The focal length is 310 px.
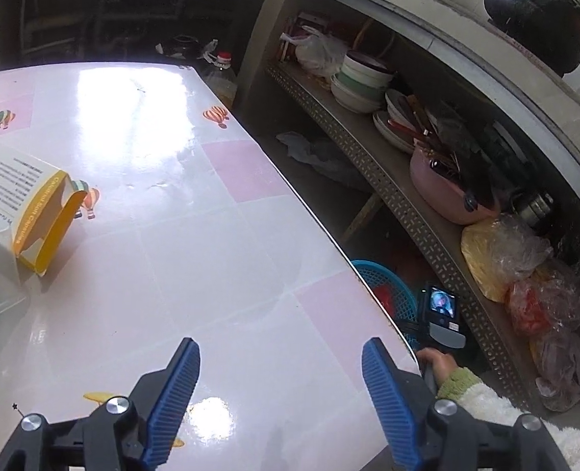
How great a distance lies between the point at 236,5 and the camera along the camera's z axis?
113.1cm

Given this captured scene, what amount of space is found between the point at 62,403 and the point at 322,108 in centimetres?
84.9

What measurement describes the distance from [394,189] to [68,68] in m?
0.684

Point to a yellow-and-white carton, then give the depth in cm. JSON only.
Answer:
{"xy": [22, 201], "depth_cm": 15.9}

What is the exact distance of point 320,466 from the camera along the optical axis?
0.540ft

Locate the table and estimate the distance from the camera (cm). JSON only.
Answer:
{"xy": [185, 252], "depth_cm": 23.6}

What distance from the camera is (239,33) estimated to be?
1246 millimetres

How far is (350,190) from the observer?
4.011ft

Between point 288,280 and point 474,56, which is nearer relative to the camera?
point 288,280

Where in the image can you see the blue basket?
(372, 278)

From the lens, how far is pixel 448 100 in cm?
88.2

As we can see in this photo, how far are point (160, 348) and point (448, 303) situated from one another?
45.0cm

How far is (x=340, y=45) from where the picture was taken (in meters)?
0.851

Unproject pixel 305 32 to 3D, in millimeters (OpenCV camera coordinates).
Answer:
(56, -646, 845)

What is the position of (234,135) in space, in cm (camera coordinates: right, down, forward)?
(-6.6, -12.2, 36.5)

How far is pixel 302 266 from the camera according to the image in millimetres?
271

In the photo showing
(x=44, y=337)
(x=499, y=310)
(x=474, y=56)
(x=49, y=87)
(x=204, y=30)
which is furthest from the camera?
(x=204, y=30)

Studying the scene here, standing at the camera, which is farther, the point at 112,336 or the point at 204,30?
the point at 204,30

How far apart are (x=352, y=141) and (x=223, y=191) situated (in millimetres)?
543

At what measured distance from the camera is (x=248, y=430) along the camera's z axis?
6.56 inches
